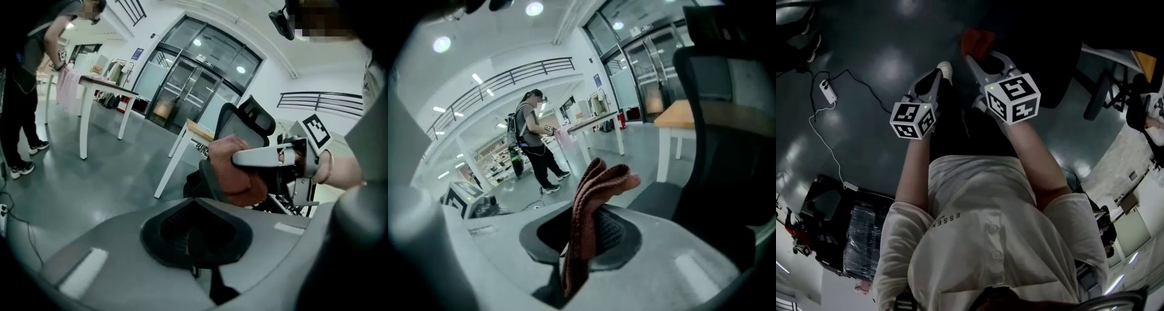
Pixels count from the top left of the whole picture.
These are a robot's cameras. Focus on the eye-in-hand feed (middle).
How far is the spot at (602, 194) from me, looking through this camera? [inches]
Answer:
About 3.4 inches from the camera.
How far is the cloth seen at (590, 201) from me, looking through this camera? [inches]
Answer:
About 3.3 inches from the camera.
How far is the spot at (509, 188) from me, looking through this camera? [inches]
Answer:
About 82.2 inches from the camera.
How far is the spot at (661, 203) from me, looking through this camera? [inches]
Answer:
About 5.2 inches from the camera.
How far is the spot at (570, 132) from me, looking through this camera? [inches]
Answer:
About 42.0 inches from the camera.
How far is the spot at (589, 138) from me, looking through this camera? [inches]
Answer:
About 123.8 inches from the camera.
